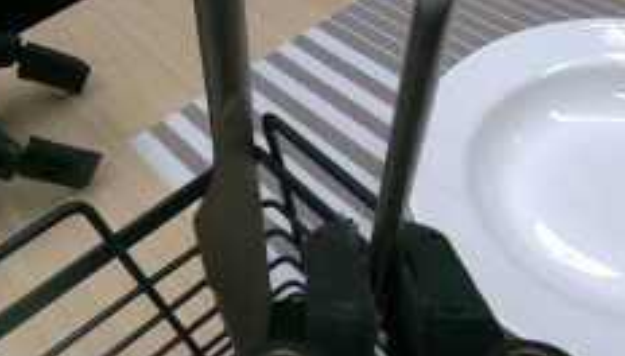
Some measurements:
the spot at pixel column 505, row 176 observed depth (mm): 293
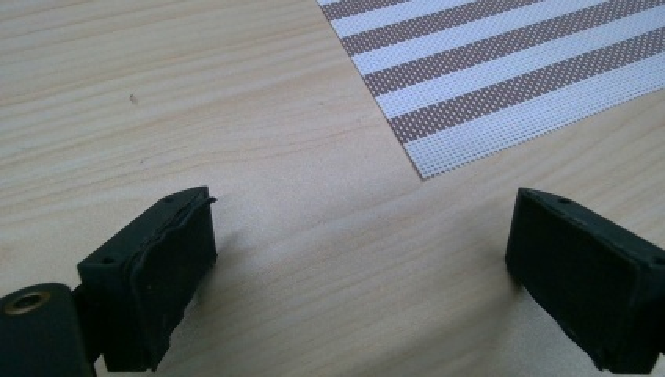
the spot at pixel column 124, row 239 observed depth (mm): 65
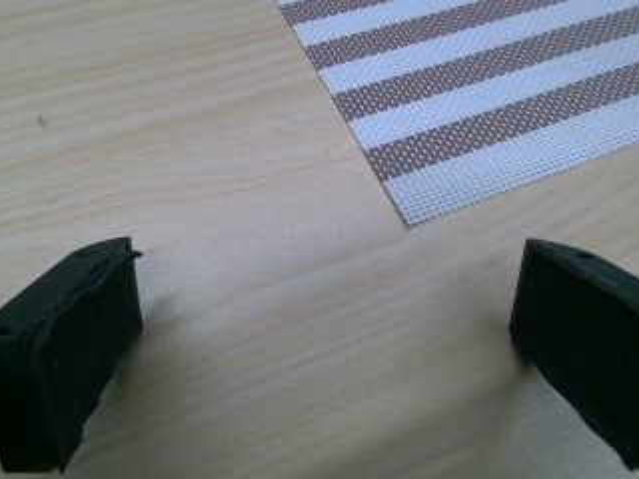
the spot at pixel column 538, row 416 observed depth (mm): 96
